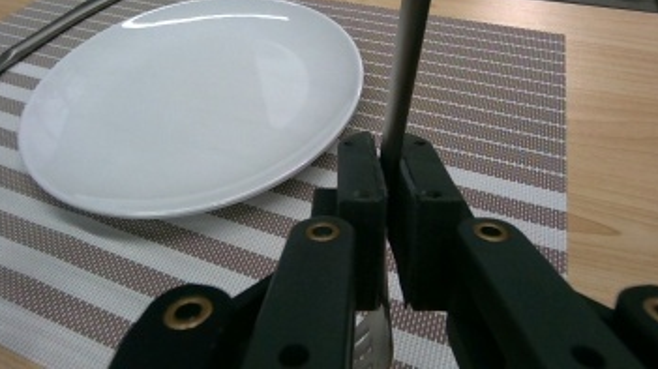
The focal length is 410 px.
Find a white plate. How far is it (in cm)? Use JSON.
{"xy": [199, 102], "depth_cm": 25.6}
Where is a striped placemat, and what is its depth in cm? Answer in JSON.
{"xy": [60, 270], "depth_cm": 18.7}
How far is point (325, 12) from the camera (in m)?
0.333
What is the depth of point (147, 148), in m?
0.230
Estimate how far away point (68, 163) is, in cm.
21.5
